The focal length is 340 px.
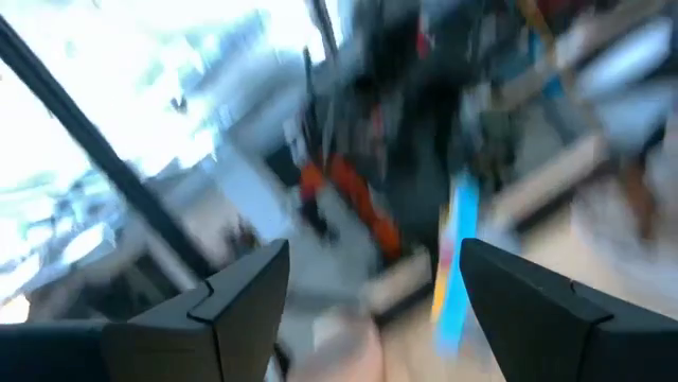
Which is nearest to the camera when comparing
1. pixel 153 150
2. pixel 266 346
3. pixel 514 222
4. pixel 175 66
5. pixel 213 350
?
pixel 213 350

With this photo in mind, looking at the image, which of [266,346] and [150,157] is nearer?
[266,346]

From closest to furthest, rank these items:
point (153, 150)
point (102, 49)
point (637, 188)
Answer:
1. point (637, 188)
2. point (102, 49)
3. point (153, 150)

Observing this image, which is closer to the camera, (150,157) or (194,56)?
(194,56)

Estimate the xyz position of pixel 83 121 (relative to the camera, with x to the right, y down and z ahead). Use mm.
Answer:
(-436, -122, 573)

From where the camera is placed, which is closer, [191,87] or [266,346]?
[266,346]

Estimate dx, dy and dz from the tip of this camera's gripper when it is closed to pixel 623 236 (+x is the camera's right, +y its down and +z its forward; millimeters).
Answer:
(299, 28, 260)

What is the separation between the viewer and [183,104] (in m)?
4.054

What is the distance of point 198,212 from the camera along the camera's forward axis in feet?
15.076

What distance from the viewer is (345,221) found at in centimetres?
290.8

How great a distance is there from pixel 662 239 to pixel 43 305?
5.898 m

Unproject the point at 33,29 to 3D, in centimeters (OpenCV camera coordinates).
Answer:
(-235.1, -125.8, 259.5)

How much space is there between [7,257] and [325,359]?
17.550ft

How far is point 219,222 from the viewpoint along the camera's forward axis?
4593mm

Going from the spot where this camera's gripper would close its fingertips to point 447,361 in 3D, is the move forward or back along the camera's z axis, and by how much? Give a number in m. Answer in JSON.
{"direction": "forward", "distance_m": 0.360}

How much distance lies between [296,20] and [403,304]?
3.835m

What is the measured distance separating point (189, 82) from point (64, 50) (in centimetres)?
122.7

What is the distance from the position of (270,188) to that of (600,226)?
4273 millimetres

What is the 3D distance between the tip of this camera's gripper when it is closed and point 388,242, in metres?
2.749

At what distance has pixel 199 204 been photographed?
4.581 meters

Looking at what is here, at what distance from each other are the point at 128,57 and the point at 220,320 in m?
4.221

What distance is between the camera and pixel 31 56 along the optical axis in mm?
564

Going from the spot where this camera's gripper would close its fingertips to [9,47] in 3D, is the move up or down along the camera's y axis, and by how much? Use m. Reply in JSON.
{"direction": "up", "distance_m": 0.255}

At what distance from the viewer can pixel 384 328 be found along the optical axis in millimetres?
621

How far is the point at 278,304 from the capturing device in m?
0.092

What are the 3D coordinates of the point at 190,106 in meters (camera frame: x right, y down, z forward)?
(-1.795, -1.039, 4.067)

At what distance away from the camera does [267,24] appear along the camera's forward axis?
3.768m
